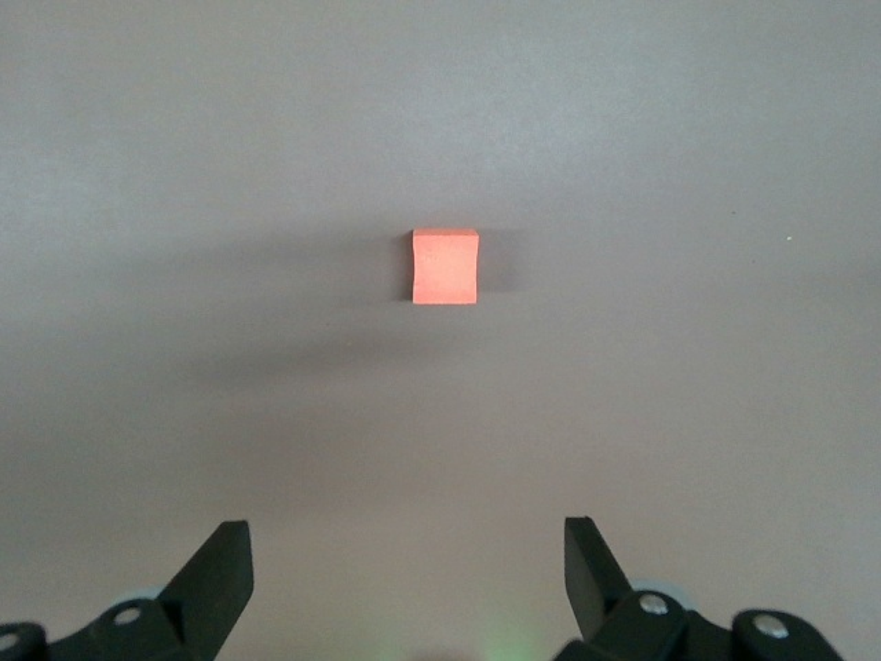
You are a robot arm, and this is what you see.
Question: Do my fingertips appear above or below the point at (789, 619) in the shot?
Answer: Above

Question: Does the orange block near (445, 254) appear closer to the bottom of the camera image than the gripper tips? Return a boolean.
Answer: False

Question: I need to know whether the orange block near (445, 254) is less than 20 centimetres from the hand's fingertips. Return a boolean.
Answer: False

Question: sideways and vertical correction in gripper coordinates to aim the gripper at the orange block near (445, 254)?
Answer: Right 1.5 centimetres and up 9.3 centimetres

